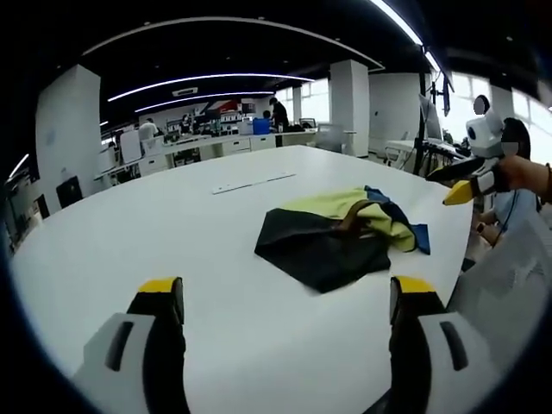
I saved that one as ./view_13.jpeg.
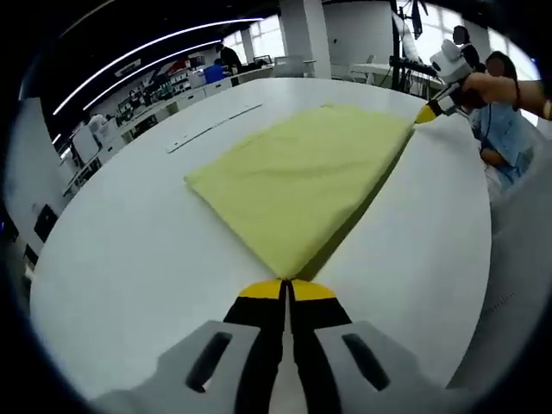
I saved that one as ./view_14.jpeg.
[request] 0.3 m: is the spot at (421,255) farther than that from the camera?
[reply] No.
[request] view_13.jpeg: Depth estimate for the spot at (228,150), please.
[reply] 2.300 m.
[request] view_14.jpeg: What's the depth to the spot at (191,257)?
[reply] 0.159 m.
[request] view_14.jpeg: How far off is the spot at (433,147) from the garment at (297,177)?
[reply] 0.253 m.
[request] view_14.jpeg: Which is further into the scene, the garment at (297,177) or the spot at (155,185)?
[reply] The spot at (155,185).
